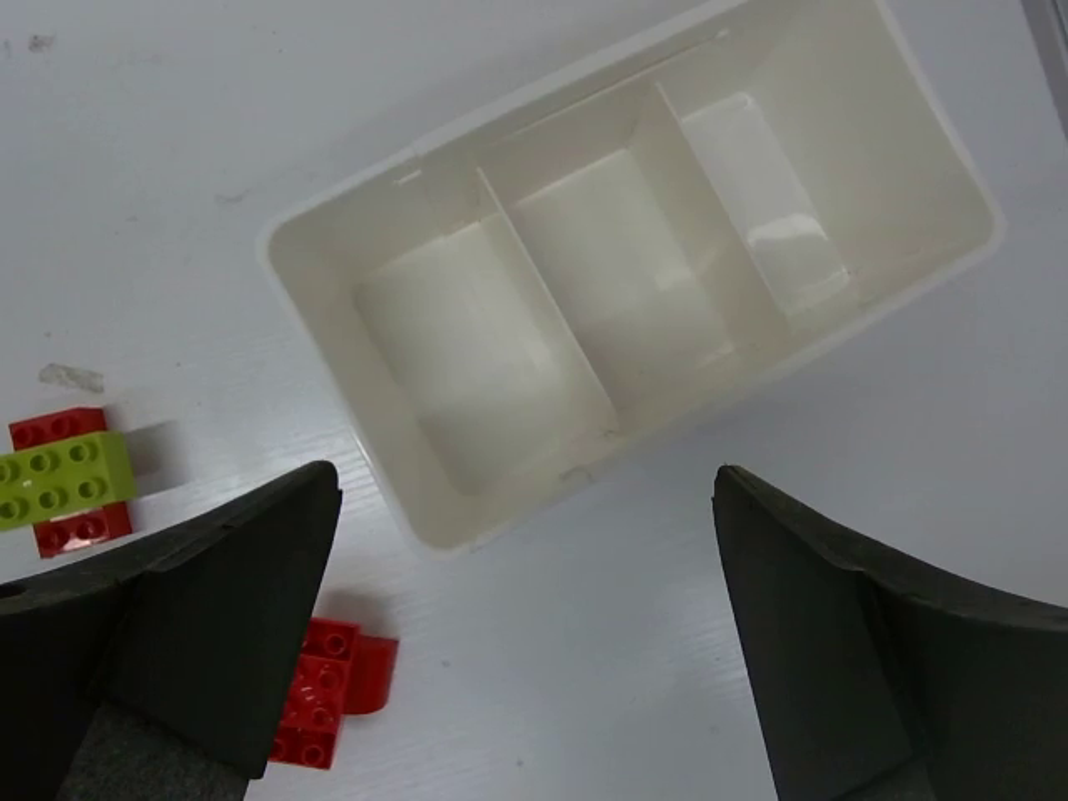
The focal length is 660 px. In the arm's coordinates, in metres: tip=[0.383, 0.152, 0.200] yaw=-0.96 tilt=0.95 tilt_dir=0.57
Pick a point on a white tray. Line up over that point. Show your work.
White tray: pixel (573, 274)
Where the gripper would land: (519, 462)
Offset right in the image ≈ 0.026 m
Offset up in the image ≈ 0.097 m
Image right, in the arm's axes = (cos(yaw), sin(yaw)) = (cos(-0.96), sin(-0.96)) = (0.574, -0.819)
Image up, in the arm's axes = (-sin(yaw), cos(yaw)) = (0.819, 0.574)
Move = offset right × image right + offset up × image up = 0.026 × (0.574, -0.819) + 0.097 × (0.819, 0.574) = (0.094, 0.034) m
Target = tip + move = (0.383, 0.152) + (0.094, 0.034) = (0.477, 0.186) m
Length of the move = √(0.094² + 0.034²) = 0.100 m
Lined up before moving (within 0.02 m)? 0.100 ≥ 0.02, so no
